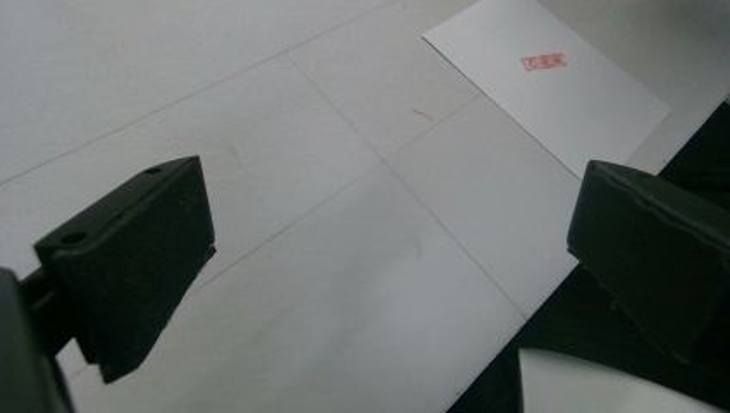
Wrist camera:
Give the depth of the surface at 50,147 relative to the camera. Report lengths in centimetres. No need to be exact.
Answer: 17 centimetres.
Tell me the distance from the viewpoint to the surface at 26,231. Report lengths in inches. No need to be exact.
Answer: 6 inches.
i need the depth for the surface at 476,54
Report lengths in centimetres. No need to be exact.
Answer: 25 centimetres.
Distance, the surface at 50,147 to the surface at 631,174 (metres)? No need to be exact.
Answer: 0.23 metres.
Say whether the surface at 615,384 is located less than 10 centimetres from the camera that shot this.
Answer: No.
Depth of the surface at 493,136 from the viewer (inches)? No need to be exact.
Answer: 9 inches.
